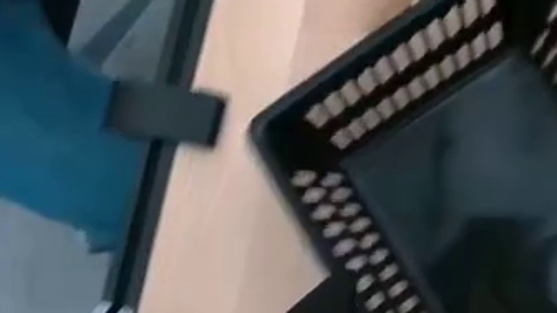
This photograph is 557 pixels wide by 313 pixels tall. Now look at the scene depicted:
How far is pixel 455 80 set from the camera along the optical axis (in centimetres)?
20.5

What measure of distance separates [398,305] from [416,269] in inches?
1.01

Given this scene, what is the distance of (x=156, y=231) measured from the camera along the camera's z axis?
0.250 meters

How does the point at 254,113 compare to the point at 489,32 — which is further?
the point at 254,113

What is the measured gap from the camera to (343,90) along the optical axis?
0.599 ft

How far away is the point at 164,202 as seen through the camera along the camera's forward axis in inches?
9.87

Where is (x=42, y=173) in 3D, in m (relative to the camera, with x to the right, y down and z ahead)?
(-0.214, 0.017, 0.534)

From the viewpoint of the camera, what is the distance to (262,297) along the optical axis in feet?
0.741

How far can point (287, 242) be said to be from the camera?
225 millimetres

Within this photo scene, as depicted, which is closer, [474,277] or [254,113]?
[474,277]

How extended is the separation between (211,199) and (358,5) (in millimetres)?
104

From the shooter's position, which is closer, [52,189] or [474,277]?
[474,277]

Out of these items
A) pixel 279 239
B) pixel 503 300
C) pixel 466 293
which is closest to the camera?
pixel 503 300

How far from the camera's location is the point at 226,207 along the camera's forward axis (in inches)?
9.40

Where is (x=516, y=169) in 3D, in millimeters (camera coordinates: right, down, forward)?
(90, 5, 195)

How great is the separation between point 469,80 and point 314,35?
2.74 inches

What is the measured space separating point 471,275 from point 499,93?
7.1cm

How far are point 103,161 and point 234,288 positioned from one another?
1.023ft

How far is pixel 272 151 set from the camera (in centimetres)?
17.8

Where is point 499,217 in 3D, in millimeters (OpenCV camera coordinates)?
(84, 23, 194)

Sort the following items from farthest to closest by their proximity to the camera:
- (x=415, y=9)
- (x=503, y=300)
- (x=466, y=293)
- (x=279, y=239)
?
(x=279, y=239)
(x=466, y=293)
(x=415, y=9)
(x=503, y=300)

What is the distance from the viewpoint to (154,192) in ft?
0.830

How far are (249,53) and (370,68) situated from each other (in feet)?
0.264
